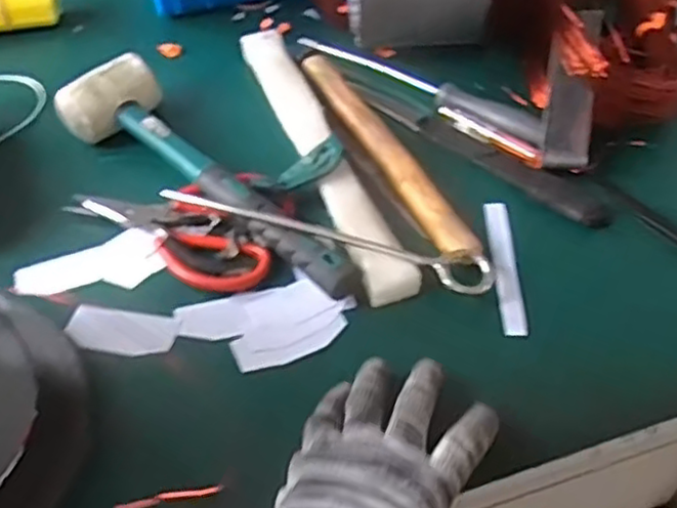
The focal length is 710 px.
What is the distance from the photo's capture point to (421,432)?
359mm

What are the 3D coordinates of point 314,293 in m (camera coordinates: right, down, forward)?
(-0.015, 0.025, 0.461)

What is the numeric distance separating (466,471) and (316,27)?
0.455 metres

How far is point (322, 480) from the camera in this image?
343mm

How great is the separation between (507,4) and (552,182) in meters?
0.159

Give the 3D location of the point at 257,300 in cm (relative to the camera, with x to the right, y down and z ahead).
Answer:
(-5.2, 3.0, 46.1)

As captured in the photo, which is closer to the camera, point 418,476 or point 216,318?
point 418,476

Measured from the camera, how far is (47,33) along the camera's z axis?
681 mm

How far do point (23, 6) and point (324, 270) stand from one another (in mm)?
426

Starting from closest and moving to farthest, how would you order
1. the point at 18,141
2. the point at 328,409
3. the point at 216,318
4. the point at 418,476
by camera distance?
the point at 418,476
the point at 328,409
the point at 216,318
the point at 18,141

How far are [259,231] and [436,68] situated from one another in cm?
25.5

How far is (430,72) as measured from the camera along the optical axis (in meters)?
0.622

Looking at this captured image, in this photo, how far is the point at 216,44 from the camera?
2.185 ft

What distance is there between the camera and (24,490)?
377mm

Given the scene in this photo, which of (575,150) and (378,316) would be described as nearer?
(378,316)

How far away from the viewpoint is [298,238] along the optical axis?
464 mm

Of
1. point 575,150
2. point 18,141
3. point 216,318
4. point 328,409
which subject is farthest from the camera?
point 18,141

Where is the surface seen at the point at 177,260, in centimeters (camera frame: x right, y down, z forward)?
(-10.8, 0.4, 48.0)

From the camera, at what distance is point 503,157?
0.526 m

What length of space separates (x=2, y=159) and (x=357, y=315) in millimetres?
326

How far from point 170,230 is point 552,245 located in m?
0.260

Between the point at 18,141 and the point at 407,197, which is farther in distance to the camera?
the point at 18,141

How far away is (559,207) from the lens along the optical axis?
49.3cm
